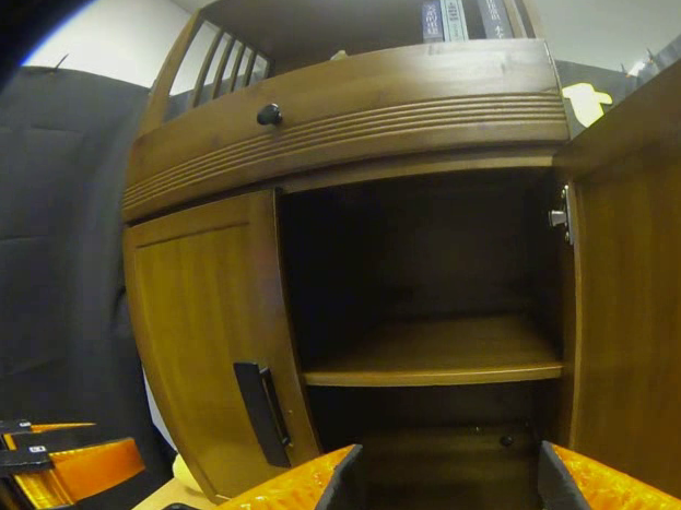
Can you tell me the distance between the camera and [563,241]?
0.258 metres

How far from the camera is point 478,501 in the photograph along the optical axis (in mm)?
368

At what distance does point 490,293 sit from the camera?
2.185 feet

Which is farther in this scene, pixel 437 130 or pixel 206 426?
pixel 206 426

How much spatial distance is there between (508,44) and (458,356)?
38.7 cm

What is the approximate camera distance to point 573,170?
0.731 ft

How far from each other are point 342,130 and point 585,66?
1.237 metres

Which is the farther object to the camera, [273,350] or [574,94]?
[574,94]

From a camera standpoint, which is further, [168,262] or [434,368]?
[168,262]

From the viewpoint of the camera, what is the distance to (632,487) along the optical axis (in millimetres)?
58

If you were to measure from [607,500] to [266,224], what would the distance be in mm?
358

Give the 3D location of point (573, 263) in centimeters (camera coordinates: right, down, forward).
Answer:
(18.4, 0.3, 23.6)

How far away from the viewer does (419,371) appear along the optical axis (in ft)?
1.034

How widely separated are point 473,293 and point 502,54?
1.771ft

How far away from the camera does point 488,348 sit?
35.8 cm

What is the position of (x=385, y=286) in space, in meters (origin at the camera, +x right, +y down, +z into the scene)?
(0.095, 0.076, 0.740)

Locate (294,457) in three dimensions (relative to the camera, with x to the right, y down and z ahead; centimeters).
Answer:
(-7.7, 27.2, 36.7)

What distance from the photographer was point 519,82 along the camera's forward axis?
0.864ft

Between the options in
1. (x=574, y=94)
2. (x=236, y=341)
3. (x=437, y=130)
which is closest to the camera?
(x=437, y=130)

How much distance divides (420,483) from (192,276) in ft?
1.628

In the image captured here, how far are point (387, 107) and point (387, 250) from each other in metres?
0.459

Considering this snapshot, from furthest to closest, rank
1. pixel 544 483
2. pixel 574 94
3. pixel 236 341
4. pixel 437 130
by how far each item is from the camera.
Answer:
pixel 574 94 > pixel 236 341 > pixel 437 130 > pixel 544 483

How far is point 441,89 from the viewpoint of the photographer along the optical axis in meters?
0.290
